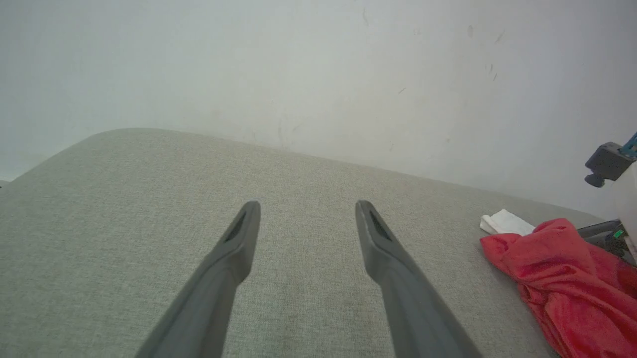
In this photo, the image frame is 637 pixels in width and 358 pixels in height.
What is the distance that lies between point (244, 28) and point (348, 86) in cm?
22.6

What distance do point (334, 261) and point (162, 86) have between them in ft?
1.660

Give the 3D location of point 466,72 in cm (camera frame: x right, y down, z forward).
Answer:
(30.7, -20.9, 49.5)

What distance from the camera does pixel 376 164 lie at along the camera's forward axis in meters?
0.611

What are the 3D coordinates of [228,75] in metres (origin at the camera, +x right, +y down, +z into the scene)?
(-0.178, -0.198, 0.493)

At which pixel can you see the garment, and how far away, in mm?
[562,269], 198 mm

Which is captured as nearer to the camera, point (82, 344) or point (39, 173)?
point (82, 344)

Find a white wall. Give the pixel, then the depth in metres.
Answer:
(318,74), 0.497 metres

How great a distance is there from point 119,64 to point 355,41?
0.467 m

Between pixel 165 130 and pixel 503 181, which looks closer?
pixel 165 130

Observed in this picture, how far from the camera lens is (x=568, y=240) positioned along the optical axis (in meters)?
0.193

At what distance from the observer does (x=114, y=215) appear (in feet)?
0.738

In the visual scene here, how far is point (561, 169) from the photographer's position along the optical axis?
0.627 meters

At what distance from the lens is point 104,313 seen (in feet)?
0.513

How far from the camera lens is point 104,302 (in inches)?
6.38

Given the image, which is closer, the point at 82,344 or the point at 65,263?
the point at 82,344

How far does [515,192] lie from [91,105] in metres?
1.071

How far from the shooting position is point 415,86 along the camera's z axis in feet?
1.679

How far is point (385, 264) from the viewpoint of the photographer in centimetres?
7.6
